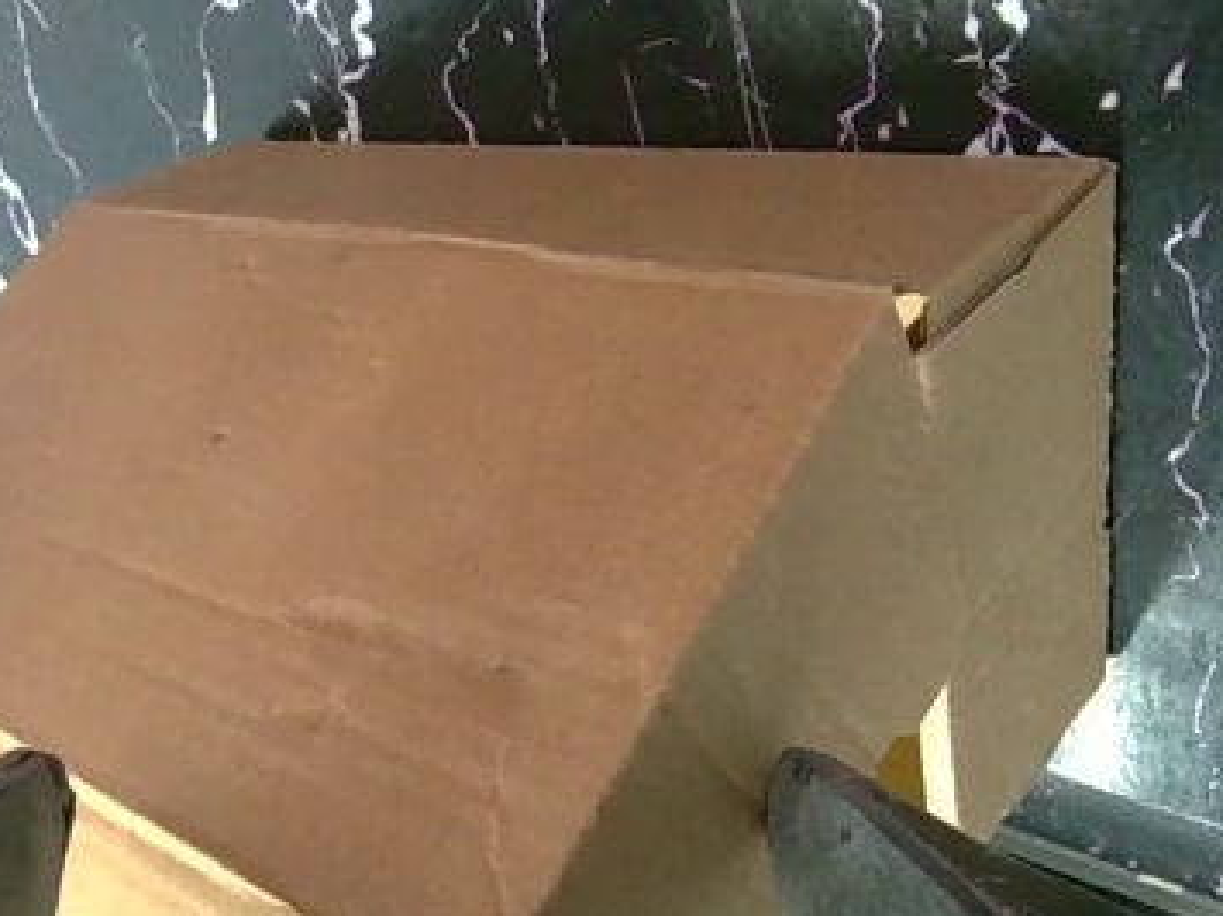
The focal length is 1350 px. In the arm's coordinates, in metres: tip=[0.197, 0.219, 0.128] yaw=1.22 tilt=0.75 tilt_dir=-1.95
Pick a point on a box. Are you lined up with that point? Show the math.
Box: at (418, 514)
Spot straight below the gripper: (421, 789)
Gap right in the picture: about -0.023 m
Gap up in the picture: about 0.010 m
Picture right, in the arm's axes = (cos(yaw), sin(yaw)) = (cos(1.22), sin(1.22)) = (0.344, 0.939)
Picture up, in the arm's axes = (-sin(yaw), cos(yaw)) = (-0.939, 0.344)
Move = gap right * picture right + gap up * picture up = -0.023 * (0.344, 0.939) + 0.010 * (-0.939, 0.344) = (-0.017, -0.018) m
New position = tip + move = (0.197, 0.219) + (-0.017, -0.018) = (0.180, 0.201) m
Distance to move = sqrt((-0.017)^2 + (-0.018)^2) = 0.025 m
Lined up (within 0.02 m)? 0.025 >= 0.02, so no
